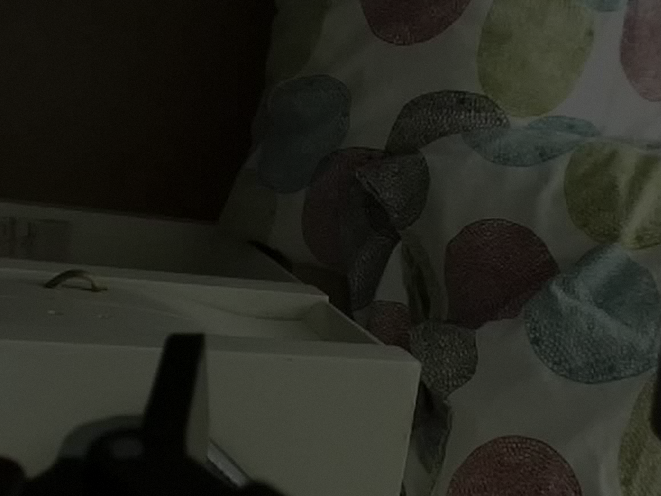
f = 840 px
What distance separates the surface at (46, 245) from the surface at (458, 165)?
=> 553 mm
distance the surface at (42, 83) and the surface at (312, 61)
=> 425 mm
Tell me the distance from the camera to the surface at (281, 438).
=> 551 mm
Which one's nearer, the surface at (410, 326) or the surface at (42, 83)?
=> The surface at (410, 326)
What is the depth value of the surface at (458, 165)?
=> 828 mm
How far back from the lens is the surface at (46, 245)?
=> 1067 mm
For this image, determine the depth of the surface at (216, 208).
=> 1255 mm
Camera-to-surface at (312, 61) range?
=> 960 mm
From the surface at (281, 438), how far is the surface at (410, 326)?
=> 294 mm
